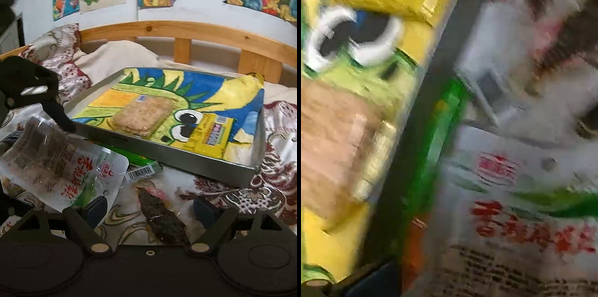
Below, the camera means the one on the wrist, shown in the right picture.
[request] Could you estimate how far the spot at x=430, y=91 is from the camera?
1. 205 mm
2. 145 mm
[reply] 1
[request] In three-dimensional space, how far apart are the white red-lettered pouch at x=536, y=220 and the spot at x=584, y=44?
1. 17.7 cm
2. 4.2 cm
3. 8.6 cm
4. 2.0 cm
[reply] 3
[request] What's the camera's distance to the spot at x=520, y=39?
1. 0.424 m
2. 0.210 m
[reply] 2
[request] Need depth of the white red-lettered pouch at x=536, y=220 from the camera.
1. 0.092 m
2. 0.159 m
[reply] 2
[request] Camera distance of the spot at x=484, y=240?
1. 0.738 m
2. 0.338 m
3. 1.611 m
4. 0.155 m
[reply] 4
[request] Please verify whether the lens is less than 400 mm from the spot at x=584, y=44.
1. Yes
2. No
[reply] 1
